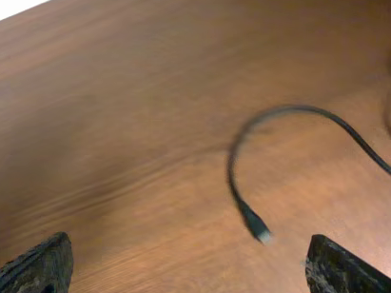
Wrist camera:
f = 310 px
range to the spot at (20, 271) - 6.8 centimeters
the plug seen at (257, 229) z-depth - 32.3 centimeters
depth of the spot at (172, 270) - 31.9 centimeters
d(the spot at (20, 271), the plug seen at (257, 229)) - 28.0 centimeters
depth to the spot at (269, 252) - 31.4 centimeters
